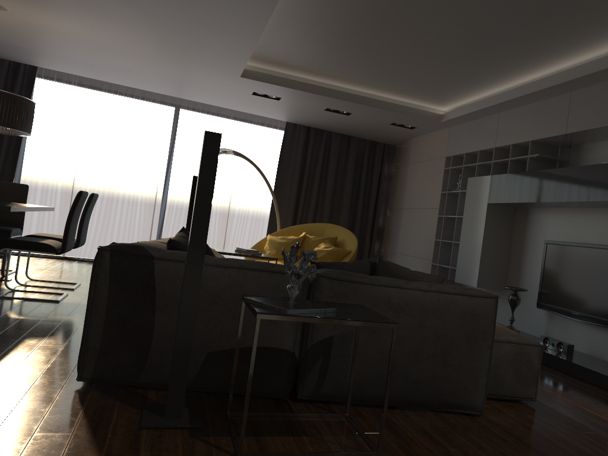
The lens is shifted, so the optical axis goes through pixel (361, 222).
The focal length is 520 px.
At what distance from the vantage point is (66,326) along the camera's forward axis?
3.65 meters

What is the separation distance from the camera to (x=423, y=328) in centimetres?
278

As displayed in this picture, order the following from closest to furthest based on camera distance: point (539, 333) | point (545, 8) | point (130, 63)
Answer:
1. point (545, 8)
2. point (539, 333)
3. point (130, 63)

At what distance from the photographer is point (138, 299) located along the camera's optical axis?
2539 mm

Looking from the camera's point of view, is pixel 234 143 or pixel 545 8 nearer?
pixel 545 8

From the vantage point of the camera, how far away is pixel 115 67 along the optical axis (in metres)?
6.25

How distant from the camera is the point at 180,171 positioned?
26.1 ft

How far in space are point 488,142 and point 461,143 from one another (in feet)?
2.08

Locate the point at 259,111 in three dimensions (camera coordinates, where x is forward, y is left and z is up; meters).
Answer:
(7.64, 1.49, 1.63)

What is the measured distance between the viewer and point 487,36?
4.35m

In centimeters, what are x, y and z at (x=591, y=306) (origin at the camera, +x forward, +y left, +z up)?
(461, -203, -74)

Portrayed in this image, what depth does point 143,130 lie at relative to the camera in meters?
7.71

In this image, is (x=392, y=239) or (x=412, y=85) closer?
(x=412, y=85)

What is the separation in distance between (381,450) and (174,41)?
4310mm

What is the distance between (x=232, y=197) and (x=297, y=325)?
592cm

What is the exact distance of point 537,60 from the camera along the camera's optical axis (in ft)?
15.5

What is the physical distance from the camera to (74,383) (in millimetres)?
2563

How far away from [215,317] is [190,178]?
232 inches

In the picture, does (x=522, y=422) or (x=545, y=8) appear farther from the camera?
(x=545, y=8)

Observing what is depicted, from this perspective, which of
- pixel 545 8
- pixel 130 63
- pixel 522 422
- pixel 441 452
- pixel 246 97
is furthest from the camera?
pixel 246 97

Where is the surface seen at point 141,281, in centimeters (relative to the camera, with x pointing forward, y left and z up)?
(256, 108, -29)

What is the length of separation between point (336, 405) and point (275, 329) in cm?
53

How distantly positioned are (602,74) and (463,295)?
263cm
